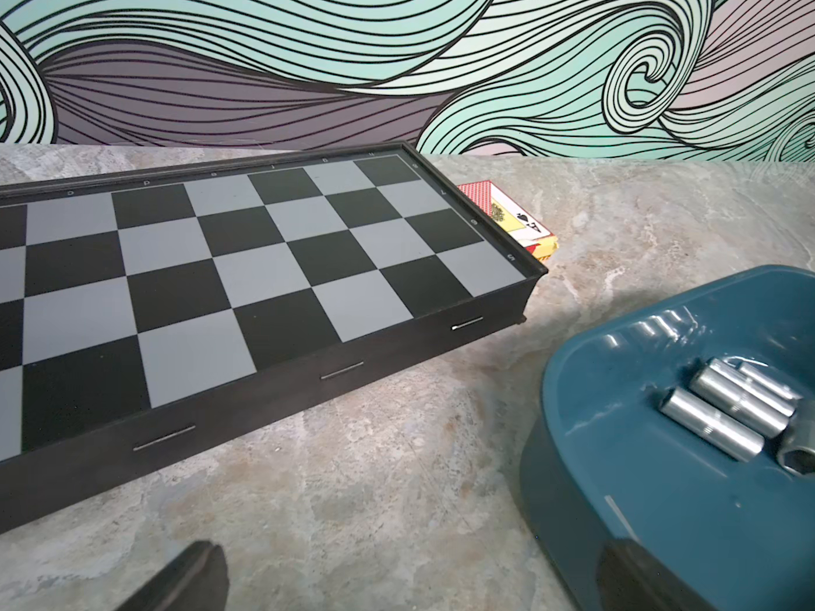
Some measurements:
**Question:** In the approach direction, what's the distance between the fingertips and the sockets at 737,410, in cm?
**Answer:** Looks like 12.8cm.

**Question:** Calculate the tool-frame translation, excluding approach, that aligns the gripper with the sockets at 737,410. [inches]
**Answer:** Move 7.7in right and 2.2in down.

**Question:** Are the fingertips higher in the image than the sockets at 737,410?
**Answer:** No.

